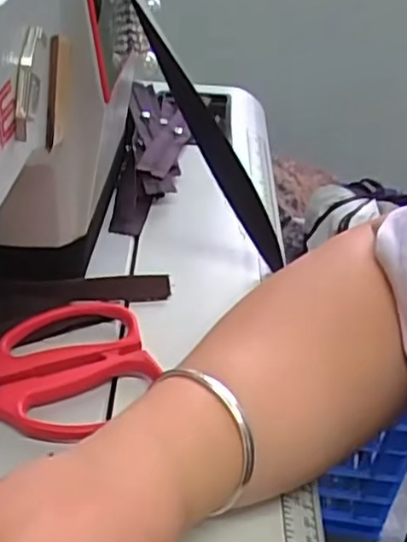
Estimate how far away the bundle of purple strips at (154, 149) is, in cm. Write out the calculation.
Endpoints: (152, 84), (127, 236)
Real span ≈ 13.5 cm
Span in the image = √((152 - 127)² + (236 - 84)²) = 154 px
Focal length ≈ 660 px
Distance from the camera = focal length · real span / span in the image = 660 · 13.5 / 154 = 57.9 cm
